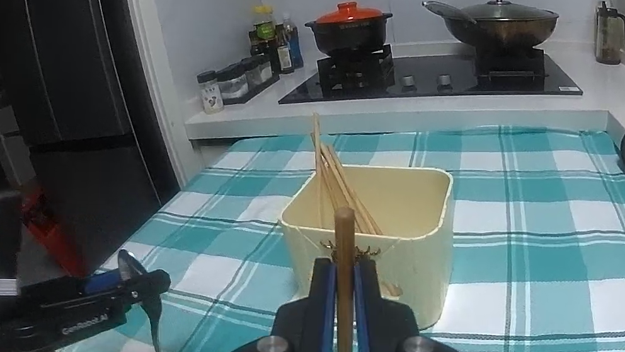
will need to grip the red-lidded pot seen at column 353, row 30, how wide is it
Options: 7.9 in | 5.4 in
7.9 in
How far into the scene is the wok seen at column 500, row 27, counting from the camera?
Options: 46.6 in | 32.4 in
32.4 in
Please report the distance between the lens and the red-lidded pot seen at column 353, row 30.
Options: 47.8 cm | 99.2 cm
99.2 cm
